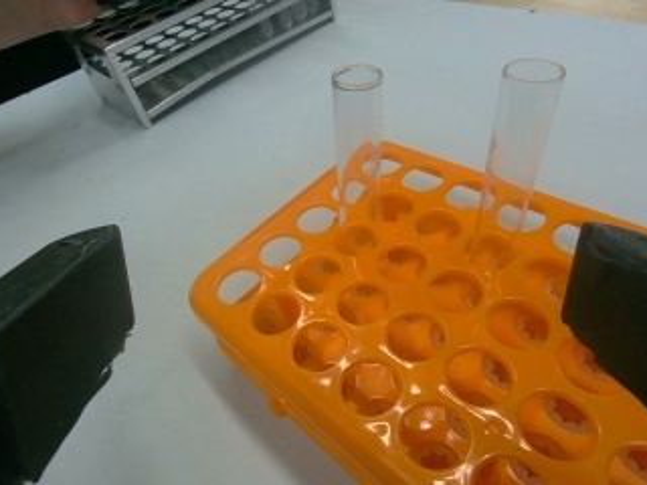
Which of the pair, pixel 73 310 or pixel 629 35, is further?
pixel 629 35

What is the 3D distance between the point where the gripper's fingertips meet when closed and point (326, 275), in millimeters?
58

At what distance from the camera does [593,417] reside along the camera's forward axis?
11.5 centimetres

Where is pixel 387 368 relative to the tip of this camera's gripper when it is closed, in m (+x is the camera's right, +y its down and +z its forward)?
(0.013, 0.033, 0.026)

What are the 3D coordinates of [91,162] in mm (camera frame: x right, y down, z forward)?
(-193, -67, 361)

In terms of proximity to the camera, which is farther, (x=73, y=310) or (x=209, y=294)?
(x=209, y=294)

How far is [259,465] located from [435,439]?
81 mm

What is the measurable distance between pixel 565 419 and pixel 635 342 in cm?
6.3

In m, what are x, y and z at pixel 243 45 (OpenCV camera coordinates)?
(-0.077, -0.189, 0.419)

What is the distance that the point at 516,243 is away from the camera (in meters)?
0.159

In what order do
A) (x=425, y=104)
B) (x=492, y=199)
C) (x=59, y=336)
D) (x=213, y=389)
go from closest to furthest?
(x=59, y=336), (x=492, y=199), (x=213, y=389), (x=425, y=104)

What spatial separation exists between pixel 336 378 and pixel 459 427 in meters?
0.038

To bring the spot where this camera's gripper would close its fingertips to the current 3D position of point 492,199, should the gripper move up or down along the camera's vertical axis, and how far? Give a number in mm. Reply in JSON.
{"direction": "up", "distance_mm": 21}

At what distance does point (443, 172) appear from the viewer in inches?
7.71

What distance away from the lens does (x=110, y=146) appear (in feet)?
1.231

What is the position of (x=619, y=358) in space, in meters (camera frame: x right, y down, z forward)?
(0.049, 0.019, 0.074)

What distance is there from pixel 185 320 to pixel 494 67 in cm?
29.8

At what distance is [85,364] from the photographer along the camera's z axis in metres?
0.072

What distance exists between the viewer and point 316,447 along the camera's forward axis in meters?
0.171

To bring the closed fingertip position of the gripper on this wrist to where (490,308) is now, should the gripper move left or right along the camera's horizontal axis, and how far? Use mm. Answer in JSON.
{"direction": "right", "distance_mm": 47}

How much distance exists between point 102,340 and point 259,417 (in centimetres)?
12.1

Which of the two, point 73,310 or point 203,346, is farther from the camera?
point 203,346

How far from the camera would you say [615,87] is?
0.297 metres

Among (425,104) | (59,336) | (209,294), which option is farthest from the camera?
(425,104)

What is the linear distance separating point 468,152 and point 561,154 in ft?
0.172

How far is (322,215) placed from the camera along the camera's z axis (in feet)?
0.684

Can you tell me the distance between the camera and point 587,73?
0.316m
